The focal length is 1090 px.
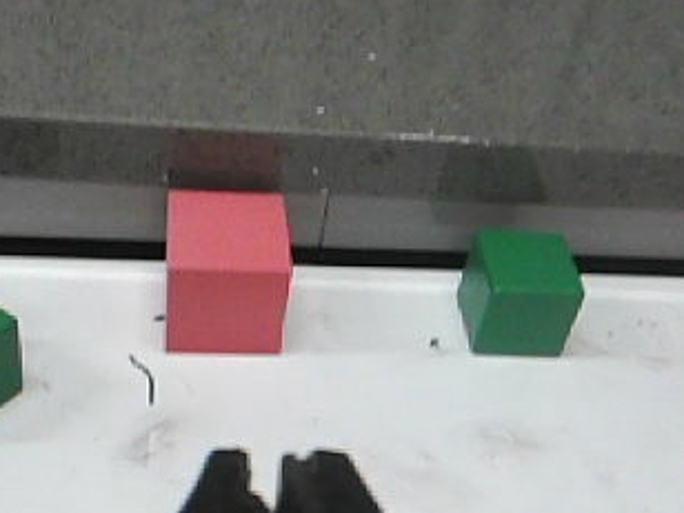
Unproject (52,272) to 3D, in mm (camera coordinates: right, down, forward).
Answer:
(-154, 8, 573)

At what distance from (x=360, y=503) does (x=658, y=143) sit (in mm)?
505

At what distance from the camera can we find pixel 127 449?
0.492 meters

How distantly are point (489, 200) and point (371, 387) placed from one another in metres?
0.124

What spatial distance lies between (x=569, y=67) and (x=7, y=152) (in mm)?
314

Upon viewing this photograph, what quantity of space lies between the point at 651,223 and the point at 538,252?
0.087 metres

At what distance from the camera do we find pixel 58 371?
522mm

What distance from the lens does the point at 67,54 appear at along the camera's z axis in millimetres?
562

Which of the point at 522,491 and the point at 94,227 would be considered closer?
the point at 522,491

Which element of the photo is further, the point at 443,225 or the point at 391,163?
the point at 443,225

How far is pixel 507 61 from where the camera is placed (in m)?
0.625

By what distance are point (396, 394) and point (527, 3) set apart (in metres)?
0.279

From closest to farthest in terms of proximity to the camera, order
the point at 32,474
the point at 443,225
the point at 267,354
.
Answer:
the point at 32,474 < the point at 267,354 < the point at 443,225

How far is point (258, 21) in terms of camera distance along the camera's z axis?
618mm

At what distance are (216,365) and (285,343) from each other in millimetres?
40

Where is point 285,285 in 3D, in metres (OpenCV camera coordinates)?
(-0.027, 0.014, 0.517)

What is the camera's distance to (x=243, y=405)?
20.56 inches

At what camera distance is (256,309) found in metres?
0.526

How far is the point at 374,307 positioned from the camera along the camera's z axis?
59.0 centimetres

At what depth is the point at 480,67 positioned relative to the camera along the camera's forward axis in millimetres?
614

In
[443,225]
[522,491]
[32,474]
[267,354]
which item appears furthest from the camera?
[443,225]

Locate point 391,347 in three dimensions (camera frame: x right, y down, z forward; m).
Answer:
(0.026, 0.048, 0.568)

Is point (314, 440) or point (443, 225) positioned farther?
point (443, 225)
